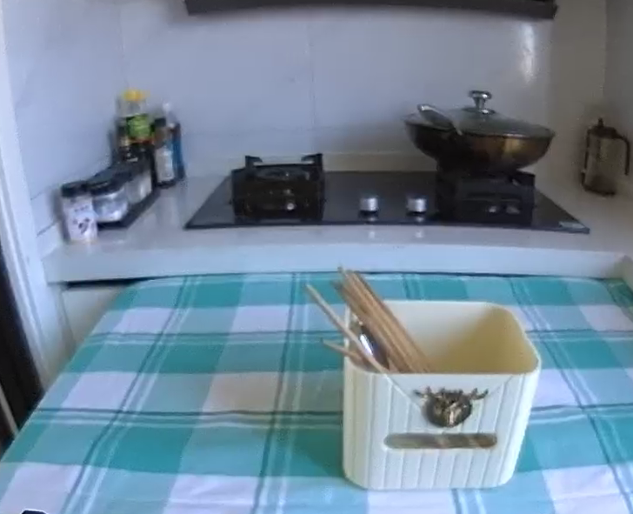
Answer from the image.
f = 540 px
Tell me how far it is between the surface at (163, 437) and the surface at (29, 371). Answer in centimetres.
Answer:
Just about 53 cm.
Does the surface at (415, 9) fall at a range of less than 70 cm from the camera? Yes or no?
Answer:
No
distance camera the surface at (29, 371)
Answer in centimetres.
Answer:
88 cm, roughly.
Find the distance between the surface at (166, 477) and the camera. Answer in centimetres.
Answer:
I'd estimate 46 cm.
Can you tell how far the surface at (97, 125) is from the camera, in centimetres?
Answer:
It's roughly 113 cm from the lens.
